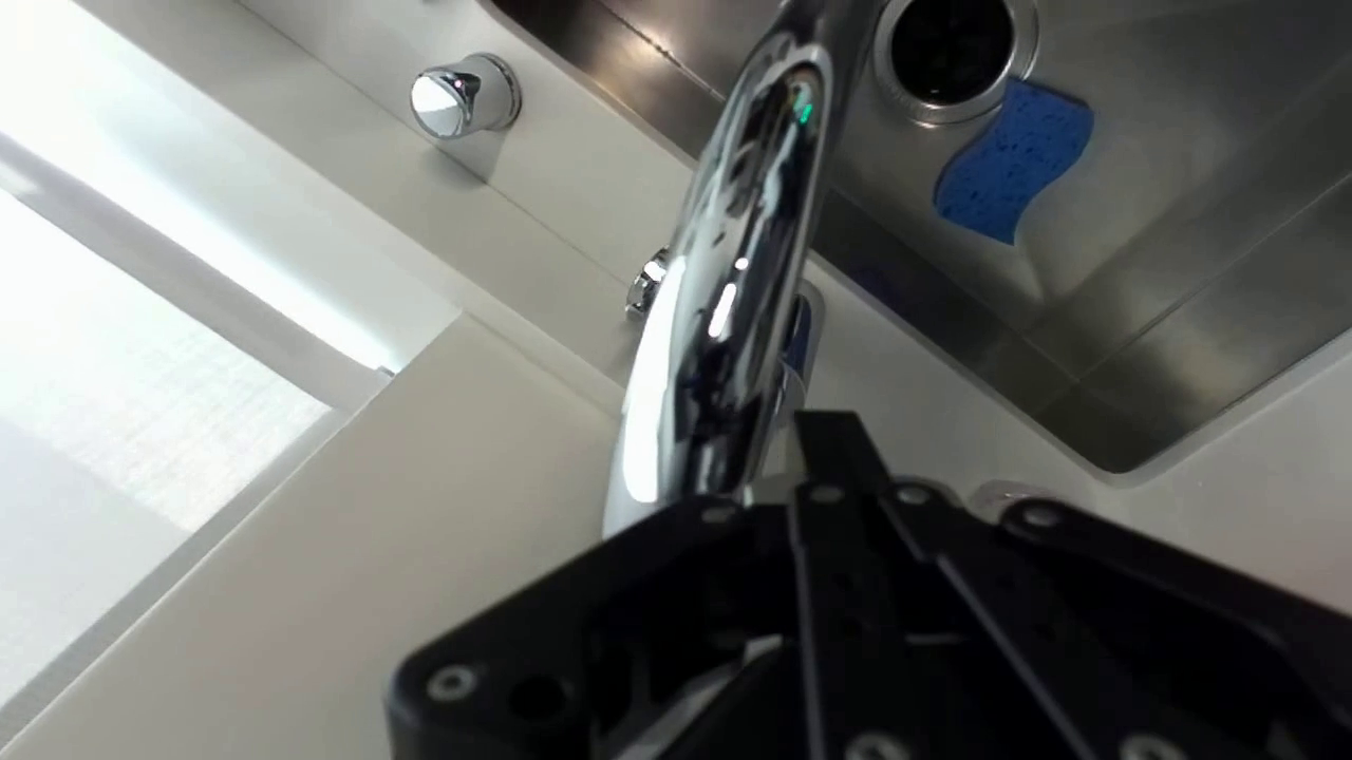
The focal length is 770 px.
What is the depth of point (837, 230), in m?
0.66
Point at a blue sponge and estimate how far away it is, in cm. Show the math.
Location: (1026, 151)
Opposite edges: (980, 137), (1047, 185)
Size in pixels = √((1047 - 980)² + (185 - 137)²) = 82 px
True size ≈ 6.3 cm
Distance from the camera = focal length × true size / size in pixels = 770 × 6.3 / 82 = 59.2 cm
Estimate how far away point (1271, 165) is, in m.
0.57
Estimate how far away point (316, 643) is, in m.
0.31
